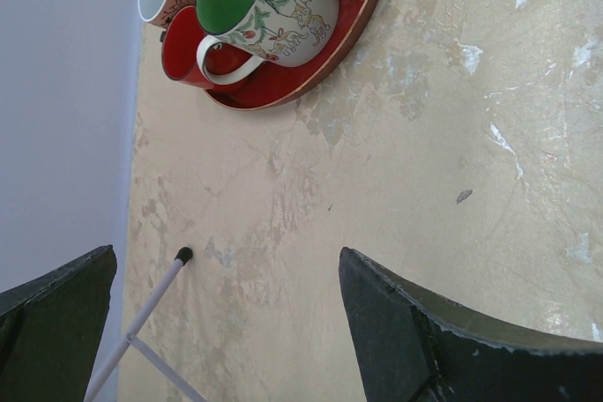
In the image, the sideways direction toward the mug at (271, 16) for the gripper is right.
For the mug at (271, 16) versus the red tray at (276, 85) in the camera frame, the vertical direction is up.
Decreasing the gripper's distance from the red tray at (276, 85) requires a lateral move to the right.
